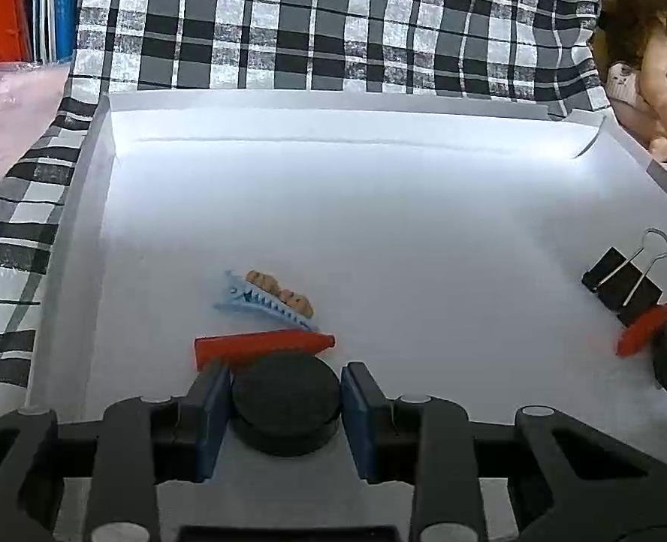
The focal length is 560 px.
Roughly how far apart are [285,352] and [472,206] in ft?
0.455

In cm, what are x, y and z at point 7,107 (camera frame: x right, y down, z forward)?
(-20.4, -10.1, 29.9)

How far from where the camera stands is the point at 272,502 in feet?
0.490

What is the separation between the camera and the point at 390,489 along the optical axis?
0.158 meters

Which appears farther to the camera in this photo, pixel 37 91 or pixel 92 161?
pixel 37 91

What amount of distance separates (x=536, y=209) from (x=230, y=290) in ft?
0.559

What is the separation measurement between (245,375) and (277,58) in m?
0.242

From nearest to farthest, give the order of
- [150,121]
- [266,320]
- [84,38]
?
[266,320] < [150,121] < [84,38]

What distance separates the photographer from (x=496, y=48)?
0.382m

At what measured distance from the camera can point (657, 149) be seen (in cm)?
36.7

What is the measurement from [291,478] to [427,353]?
0.070m

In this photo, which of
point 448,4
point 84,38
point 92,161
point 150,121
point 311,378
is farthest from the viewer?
point 448,4

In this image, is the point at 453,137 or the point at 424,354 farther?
the point at 453,137

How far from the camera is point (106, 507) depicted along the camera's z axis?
63 millimetres

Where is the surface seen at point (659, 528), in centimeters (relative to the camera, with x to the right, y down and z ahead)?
(4.2, 3.3, 5.7)

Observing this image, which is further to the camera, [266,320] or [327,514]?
[266,320]

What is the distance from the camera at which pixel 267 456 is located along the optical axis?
16.0 centimetres

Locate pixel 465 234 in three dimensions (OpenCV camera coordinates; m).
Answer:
(0.061, -0.016, 0.254)

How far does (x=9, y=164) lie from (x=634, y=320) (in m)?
0.312

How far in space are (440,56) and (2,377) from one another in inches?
13.47

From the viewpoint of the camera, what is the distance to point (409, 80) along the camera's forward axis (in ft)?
1.202

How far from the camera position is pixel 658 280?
0.818ft

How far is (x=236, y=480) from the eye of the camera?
0.152 meters
